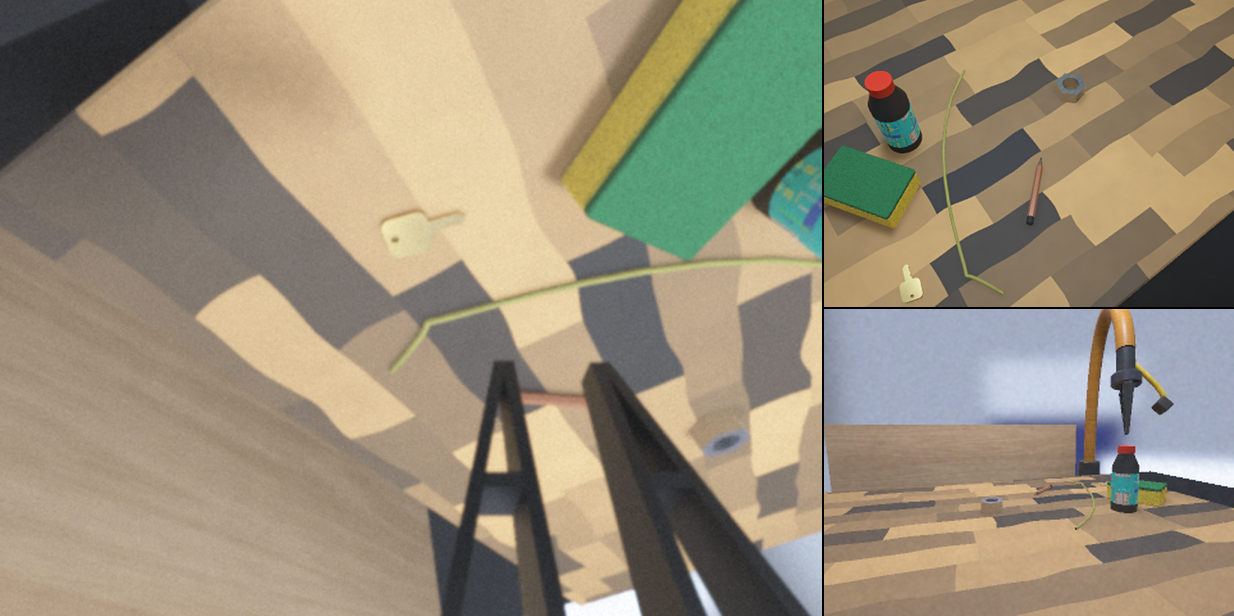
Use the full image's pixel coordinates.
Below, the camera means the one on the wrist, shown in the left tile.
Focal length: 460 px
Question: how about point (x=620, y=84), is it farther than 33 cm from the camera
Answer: Nope

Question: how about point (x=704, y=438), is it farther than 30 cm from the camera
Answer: Yep

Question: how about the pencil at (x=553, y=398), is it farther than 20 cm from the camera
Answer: Yep

